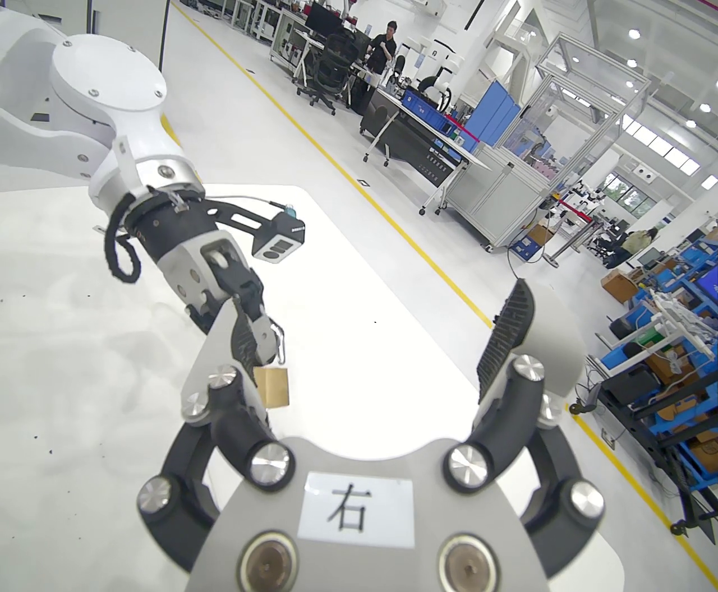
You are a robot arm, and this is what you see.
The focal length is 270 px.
The point at [430, 291] is farther from the camera than the point at [270, 214] by 1.45 m.
The image puts the point at [606, 66] at a depth of 2.34 m.
The distance between the camera and the point at [409, 243] comes out to 2.36 m.
